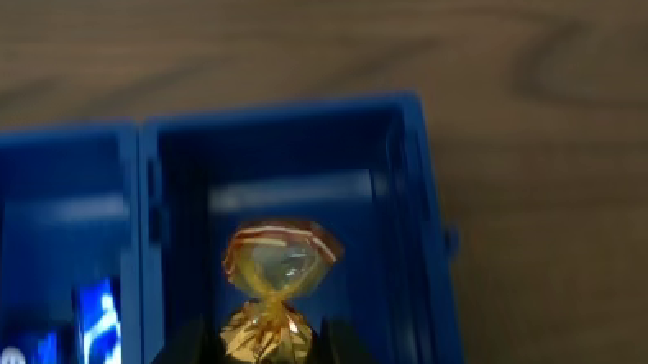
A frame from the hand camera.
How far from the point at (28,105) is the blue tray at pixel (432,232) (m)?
0.215 m
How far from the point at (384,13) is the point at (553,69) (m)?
0.092 m
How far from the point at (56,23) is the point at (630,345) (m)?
0.324 m
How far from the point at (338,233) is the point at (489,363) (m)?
0.088 m
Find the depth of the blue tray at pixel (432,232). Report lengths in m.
0.179 m
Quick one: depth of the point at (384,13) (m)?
0.289 m
